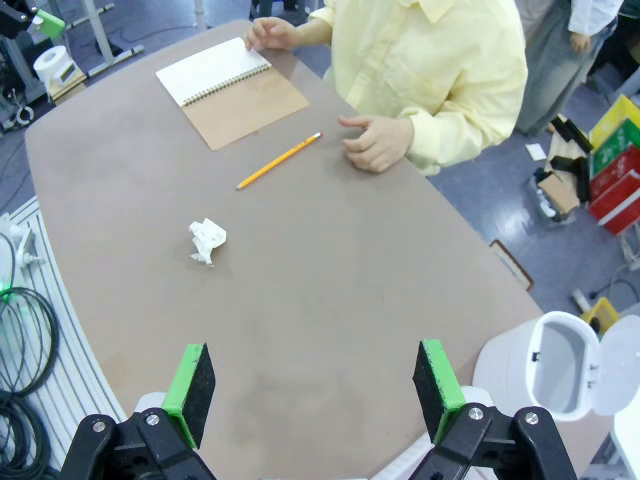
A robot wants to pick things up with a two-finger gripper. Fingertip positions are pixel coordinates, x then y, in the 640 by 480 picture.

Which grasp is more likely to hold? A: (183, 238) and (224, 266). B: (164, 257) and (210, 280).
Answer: A

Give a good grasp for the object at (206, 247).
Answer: [[179, 235], [233, 248]]

